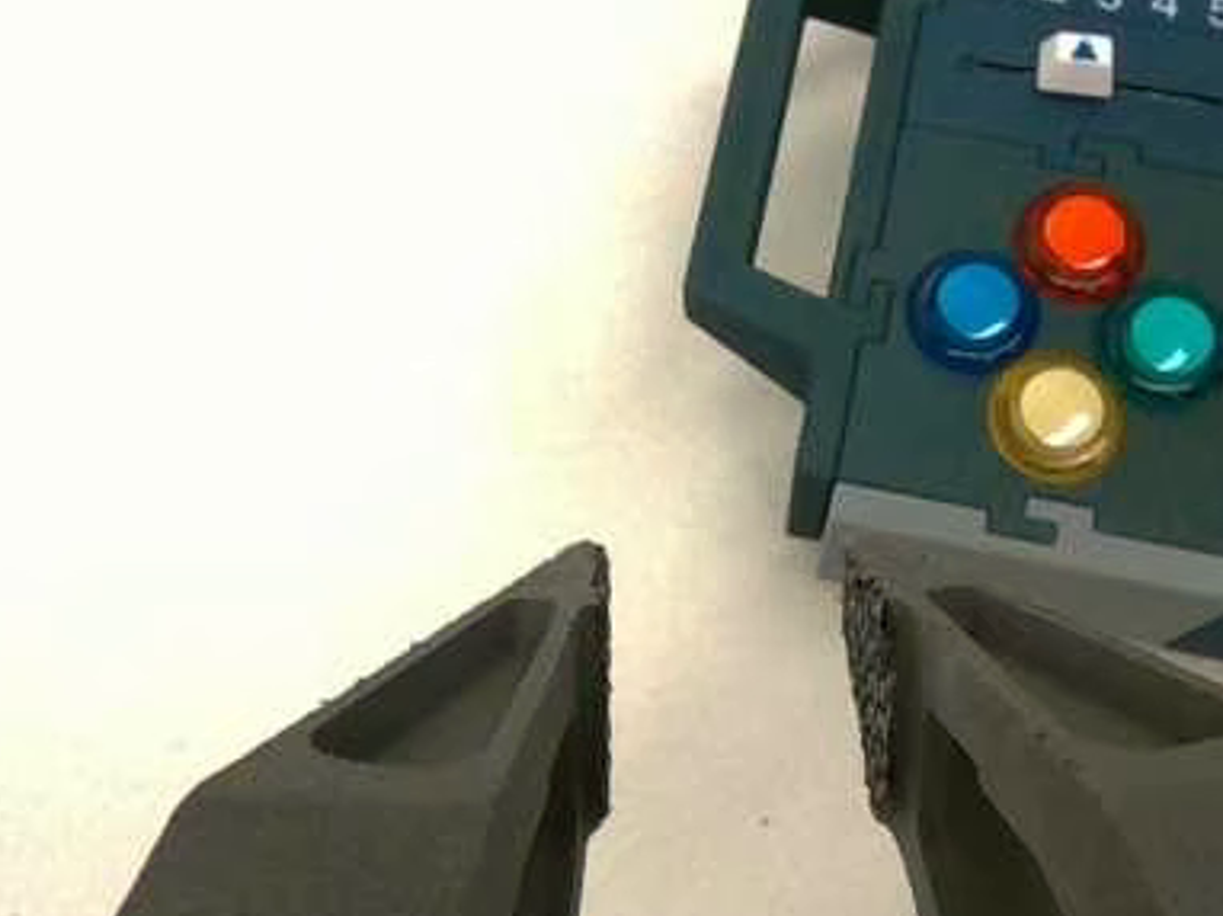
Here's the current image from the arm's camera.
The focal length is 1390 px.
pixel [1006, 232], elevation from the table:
8.9 cm
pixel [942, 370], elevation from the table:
9.0 cm
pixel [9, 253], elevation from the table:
0.0 cm
